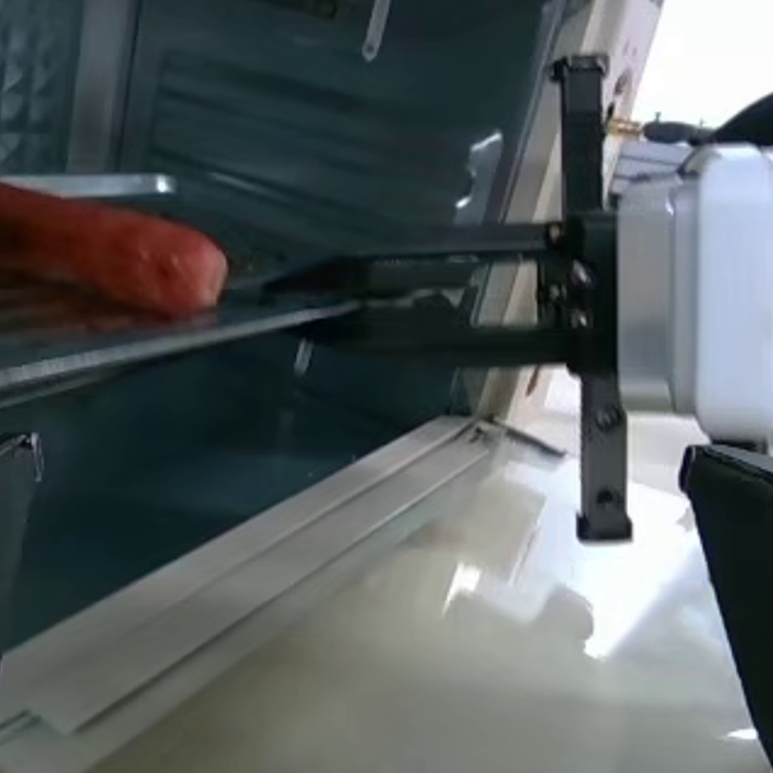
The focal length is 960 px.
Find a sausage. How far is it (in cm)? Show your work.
Pixel: (144, 261)
Edges: (50, 279), (72, 199)
Apparent span = √((72 − 50)² + (279 − 199)²) = 83 px
Real span ≈ 2.3 cm
Depth = focal length × real span / apparent span = 960 × 2.3 / 83 = 26.6 cm
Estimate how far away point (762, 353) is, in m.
0.18
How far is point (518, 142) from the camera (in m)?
0.35
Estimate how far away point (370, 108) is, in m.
0.39
